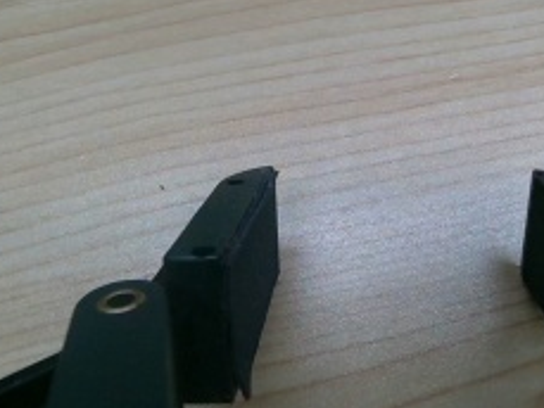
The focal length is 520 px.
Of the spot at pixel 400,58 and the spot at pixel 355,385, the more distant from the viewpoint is the spot at pixel 400,58.
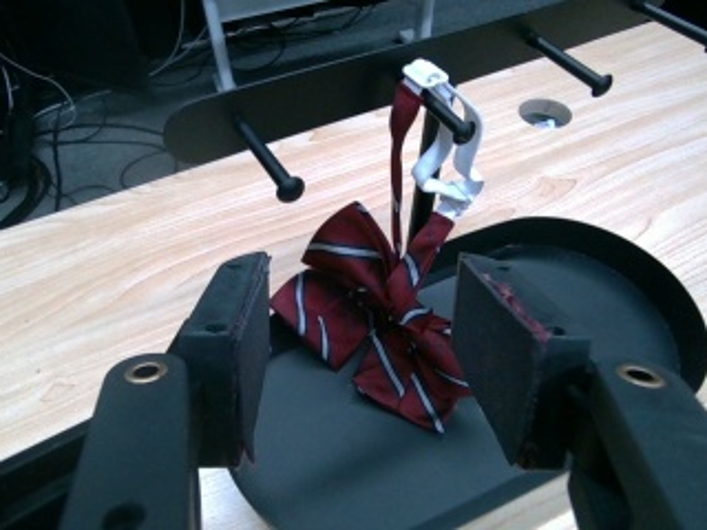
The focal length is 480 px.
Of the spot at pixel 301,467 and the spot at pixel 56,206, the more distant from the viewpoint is the spot at pixel 56,206.
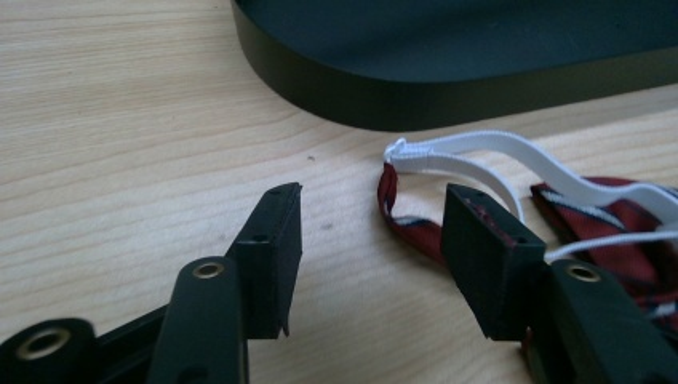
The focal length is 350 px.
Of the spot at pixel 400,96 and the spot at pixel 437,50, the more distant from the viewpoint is the spot at pixel 437,50.
